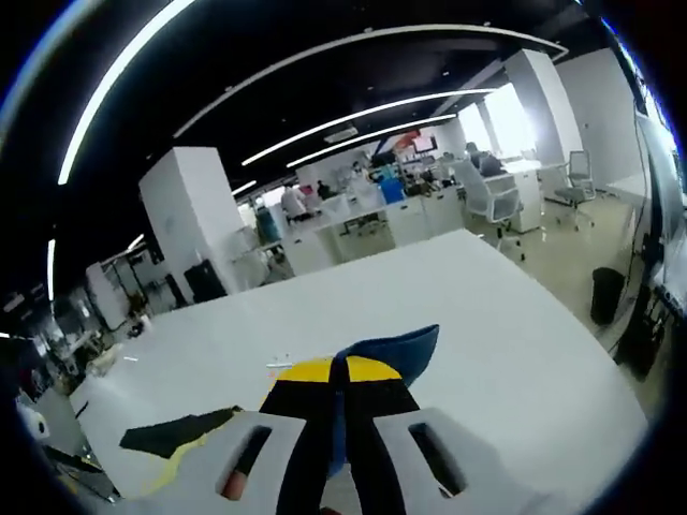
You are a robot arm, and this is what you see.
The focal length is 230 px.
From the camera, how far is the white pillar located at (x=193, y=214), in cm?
Approximately 246.5 centimetres.

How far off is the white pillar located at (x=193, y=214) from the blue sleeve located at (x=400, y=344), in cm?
Approximately 308.2 centimetres.

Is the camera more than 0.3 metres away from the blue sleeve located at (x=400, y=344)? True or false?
False.

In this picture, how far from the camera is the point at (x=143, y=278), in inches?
Approximately 162.1 inches.

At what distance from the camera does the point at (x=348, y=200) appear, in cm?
Approximately 238.8 centimetres.

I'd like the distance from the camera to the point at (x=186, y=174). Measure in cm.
Approximately 240.0 centimetres.

